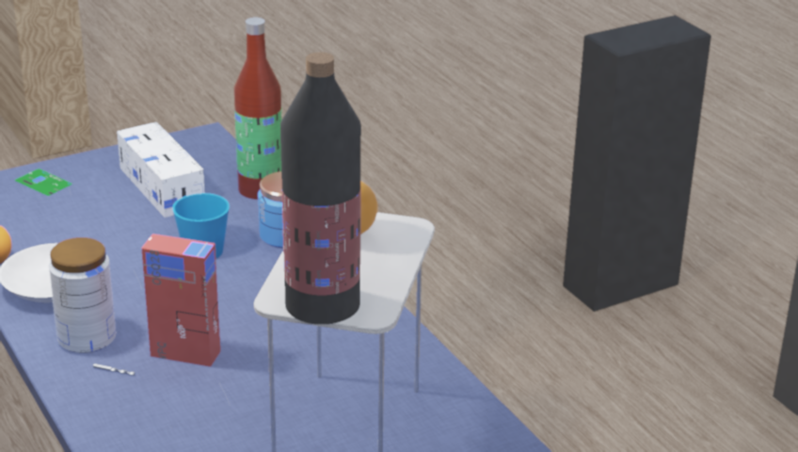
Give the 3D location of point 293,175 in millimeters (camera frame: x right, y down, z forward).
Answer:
(-115, -55, 1617)

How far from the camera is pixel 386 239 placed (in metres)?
1.867

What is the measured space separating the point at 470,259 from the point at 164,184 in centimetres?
128.6

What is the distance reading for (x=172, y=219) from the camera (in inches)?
94.81

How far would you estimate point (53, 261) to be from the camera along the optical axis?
2.022m

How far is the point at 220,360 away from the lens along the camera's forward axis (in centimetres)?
207.7

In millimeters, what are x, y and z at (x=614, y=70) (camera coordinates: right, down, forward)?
(440, -319, 3058)

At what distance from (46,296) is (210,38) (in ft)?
8.495

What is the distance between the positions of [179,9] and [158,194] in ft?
8.314

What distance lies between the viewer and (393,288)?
177.0cm

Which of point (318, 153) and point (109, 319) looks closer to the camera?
point (318, 153)

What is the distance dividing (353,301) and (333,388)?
344 mm

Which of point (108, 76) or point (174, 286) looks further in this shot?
point (108, 76)

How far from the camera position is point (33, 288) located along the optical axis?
7.279 feet

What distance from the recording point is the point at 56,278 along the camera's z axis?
202.6cm

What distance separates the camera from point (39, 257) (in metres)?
2.265

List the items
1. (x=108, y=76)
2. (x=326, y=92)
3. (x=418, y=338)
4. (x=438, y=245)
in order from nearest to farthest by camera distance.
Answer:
(x=326, y=92) < (x=418, y=338) < (x=438, y=245) < (x=108, y=76)
